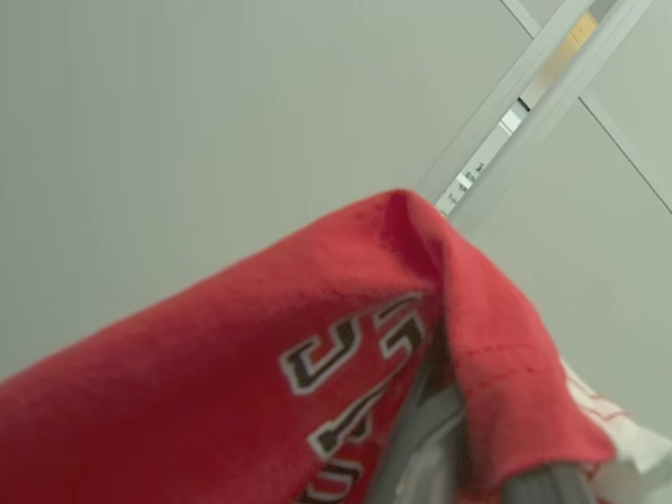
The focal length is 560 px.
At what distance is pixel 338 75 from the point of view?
612 mm

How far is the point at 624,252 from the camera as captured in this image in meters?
0.696

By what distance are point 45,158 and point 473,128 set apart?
43.5 cm

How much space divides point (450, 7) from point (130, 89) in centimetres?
34.7

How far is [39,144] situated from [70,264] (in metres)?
0.112

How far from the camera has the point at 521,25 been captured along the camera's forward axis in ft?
2.128

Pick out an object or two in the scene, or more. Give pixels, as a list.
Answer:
- red jersey (77, 482)

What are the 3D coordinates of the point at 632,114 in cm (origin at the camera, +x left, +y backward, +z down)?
(-38.8, -67.7, -18.6)

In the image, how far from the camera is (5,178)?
22.25 inches

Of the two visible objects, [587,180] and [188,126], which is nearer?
[188,126]

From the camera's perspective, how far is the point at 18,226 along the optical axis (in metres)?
0.571

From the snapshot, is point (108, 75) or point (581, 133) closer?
point (108, 75)

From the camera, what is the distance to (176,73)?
582 millimetres

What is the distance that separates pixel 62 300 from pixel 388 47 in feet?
1.365

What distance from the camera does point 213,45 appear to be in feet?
1.922

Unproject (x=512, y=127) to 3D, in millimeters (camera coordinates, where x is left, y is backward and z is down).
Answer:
(-217, -663, -155)

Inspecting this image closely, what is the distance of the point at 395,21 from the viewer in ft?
2.027
